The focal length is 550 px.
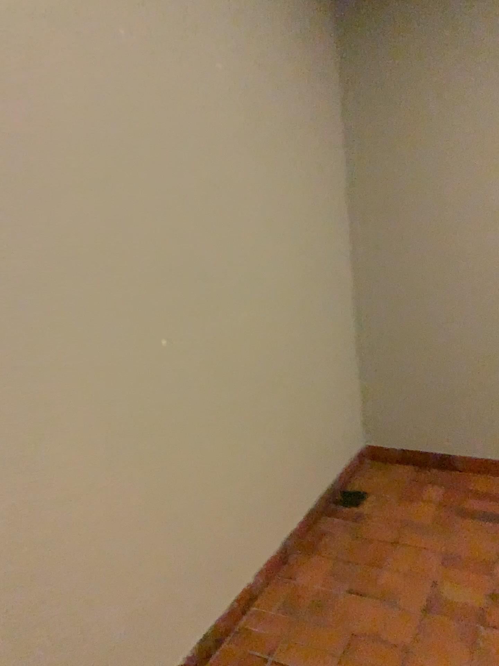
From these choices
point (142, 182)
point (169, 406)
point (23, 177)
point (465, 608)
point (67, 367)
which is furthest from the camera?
point (465, 608)

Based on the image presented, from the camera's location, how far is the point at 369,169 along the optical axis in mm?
2982

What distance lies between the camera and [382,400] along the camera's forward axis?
321 cm

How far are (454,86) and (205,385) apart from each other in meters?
1.94

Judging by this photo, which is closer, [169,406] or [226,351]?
[169,406]

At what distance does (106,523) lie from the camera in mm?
1505

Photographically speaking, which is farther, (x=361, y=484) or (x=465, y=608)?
(x=361, y=484)

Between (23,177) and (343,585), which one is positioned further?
(343,585)

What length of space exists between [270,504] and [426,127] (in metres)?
1.98

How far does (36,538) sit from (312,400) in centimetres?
173

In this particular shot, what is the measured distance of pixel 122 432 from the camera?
1.56 metres

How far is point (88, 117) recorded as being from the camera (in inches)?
57.3

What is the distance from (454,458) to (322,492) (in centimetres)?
80

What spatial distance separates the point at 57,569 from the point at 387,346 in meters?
2.22

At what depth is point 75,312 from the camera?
1415 millimetres

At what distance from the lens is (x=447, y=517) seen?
2.56 meters

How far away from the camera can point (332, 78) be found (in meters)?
3.02

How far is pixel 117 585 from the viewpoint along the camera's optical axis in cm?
154

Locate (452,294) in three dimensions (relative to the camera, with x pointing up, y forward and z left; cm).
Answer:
(17, 289, -106)

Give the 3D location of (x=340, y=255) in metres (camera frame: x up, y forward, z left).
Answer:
(0.40, 3.12, -0.52)

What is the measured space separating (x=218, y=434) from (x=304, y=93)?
5.75 feet

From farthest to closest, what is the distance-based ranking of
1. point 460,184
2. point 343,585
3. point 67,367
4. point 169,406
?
point 460,184 > point 343,585 > point 169,406 > point 67,367

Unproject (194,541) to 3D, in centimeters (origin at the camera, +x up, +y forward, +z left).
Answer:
(-73, 188, 18)
